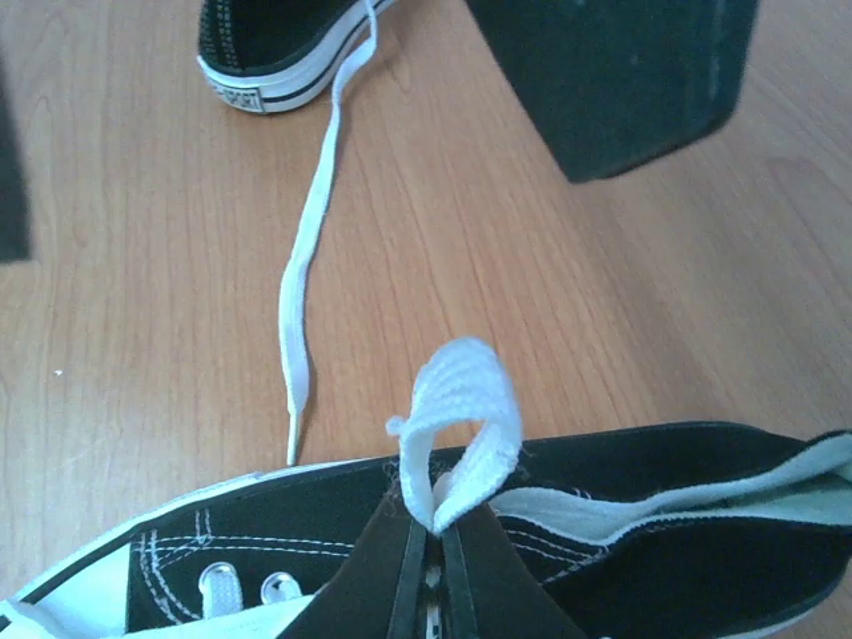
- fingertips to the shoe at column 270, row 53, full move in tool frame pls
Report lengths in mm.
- You'd move 82 mm to the left, 79 mm up and 215 mm forward.
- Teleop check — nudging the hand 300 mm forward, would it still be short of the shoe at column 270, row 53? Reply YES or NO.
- NO.
